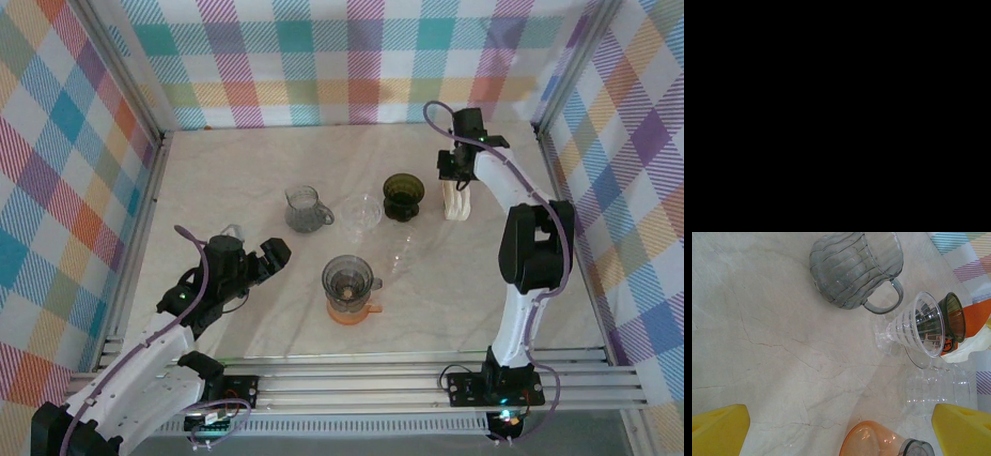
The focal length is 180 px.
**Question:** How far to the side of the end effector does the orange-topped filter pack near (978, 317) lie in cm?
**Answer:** right: 30.0

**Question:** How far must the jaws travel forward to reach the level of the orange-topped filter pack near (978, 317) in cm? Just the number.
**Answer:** 30.8

